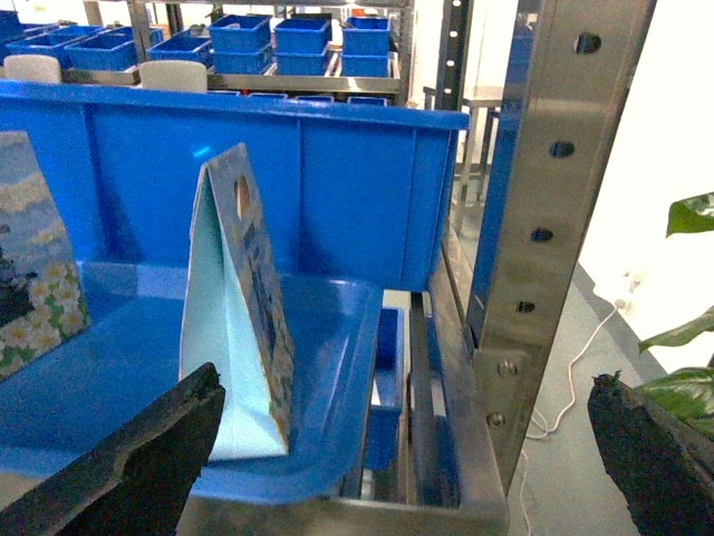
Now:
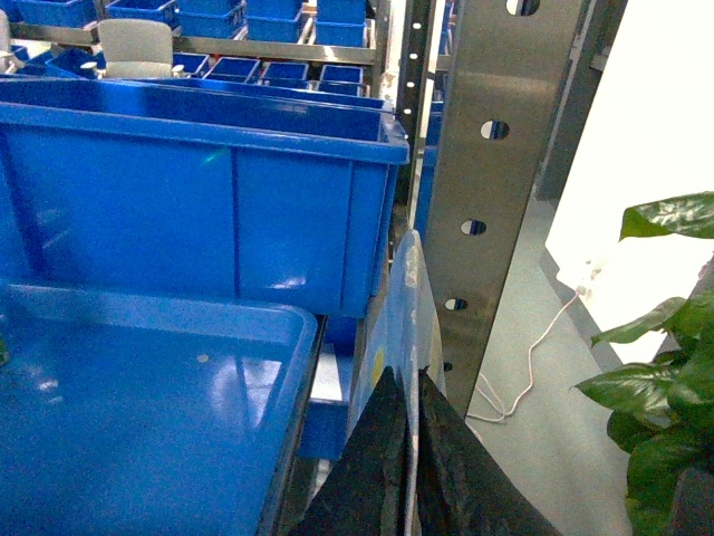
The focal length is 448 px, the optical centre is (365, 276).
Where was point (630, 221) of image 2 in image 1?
[678, 216]
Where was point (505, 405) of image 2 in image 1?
[548, 422]
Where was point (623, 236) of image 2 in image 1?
[669, 232]
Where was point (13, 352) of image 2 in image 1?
[93, 318]
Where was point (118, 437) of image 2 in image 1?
hidden
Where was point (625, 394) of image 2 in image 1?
[682, 398]
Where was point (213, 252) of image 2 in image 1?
[280, 226]
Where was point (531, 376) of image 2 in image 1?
[573, 392]
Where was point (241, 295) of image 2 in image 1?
[306, 269]
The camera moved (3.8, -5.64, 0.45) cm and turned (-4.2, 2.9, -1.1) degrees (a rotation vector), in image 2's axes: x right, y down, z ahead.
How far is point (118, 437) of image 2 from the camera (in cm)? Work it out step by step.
Same point in image 1: hidden, so can't triangulate
Estimated depth ≈ 30.1 cm
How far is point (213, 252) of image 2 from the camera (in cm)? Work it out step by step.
Same point in image 1: (280, 226)
Lens distortion: small
Corrected for the turn = (280, 226) rotated by (4.2, -2.9, 1.1) degrees = (256, 190)
Shift in y = 190 − 252 = -62 px
Pixels from centre = 190 − 276 = -86 px
Depth = (focal length × move down − pixels from centre × move ahead) ÷ shift = (448 × (-5.64) − (-86) × 0.45) ÷ (-62) = (-2526.72 − (-38.7)) ÷ (-62) = -2488.02 ÷ (-62) = 40.1 cm
